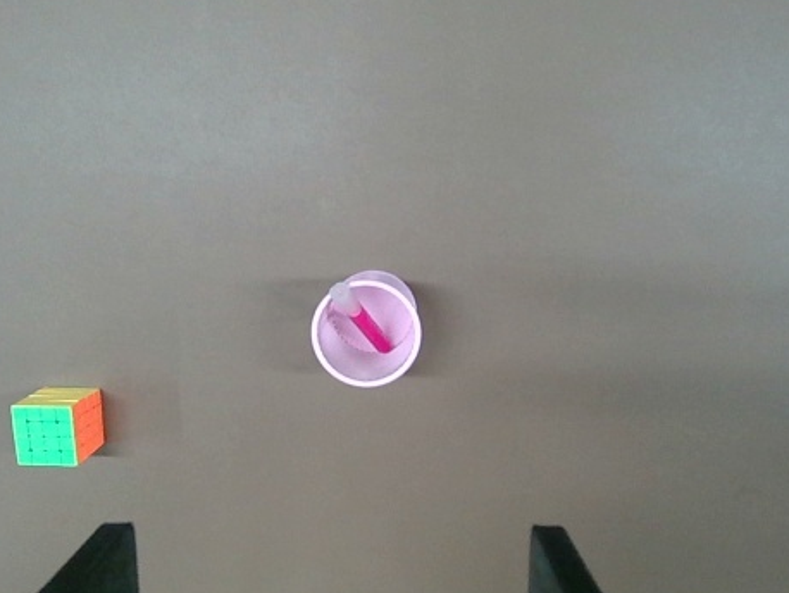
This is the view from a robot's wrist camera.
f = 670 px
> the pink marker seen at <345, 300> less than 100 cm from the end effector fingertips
yes
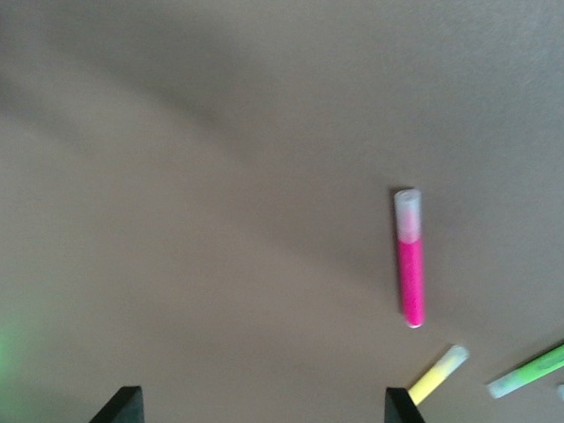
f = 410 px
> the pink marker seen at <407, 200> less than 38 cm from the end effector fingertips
yes
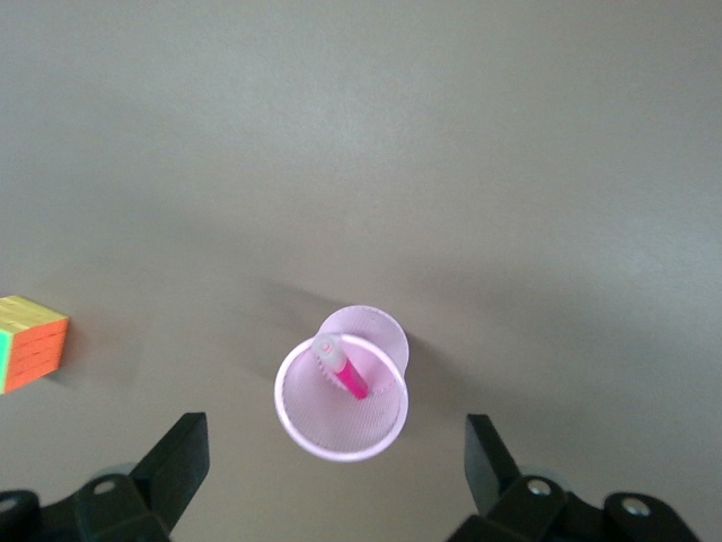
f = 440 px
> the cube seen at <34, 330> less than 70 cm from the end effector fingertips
yes
